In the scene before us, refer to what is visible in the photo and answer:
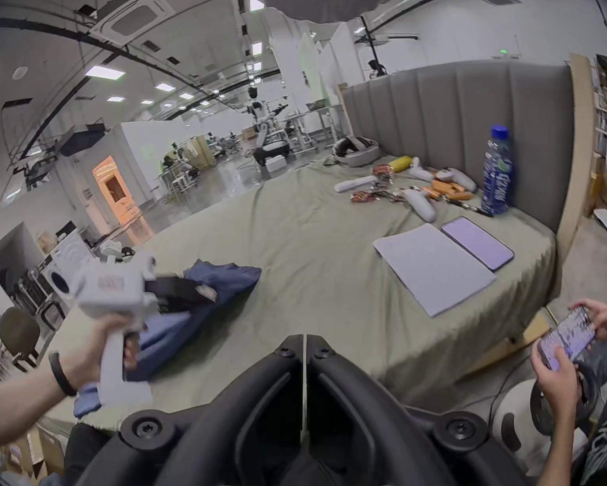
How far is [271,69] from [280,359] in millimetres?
8516

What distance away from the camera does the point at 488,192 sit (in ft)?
1.331

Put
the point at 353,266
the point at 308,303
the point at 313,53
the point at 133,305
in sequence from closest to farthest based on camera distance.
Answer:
the point at 133,305 → the point at 308,303 → the point at 353,266 → the point at 313,53

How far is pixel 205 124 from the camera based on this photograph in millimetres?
6619

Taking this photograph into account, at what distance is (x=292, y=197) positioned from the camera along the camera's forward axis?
2.865ft

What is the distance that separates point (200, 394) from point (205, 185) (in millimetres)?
5443

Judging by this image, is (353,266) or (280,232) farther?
(280,232)

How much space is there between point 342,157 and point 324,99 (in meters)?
3.220

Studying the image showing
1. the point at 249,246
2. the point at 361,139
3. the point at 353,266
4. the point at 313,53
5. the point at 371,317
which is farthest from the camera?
the point at 313,53

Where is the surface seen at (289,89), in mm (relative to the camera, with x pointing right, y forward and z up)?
(-372, 5150, 4133)

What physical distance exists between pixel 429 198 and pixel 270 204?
59.7cm

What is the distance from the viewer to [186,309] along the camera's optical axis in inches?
12.12

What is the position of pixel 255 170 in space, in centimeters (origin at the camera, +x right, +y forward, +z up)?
(-97.4, 431.3, 146.8)

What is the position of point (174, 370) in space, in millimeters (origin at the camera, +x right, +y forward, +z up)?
(-255, 349, -251)

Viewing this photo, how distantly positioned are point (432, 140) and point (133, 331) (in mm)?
896

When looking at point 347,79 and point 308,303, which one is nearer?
point 308,303

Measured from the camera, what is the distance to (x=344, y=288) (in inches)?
16.09

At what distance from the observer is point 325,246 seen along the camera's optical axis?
537 mm

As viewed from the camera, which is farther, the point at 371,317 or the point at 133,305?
the point at 371,317

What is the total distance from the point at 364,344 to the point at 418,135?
730mm

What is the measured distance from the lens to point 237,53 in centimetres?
573.5

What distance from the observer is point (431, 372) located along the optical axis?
26.9cm

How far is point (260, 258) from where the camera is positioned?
1.917 feet
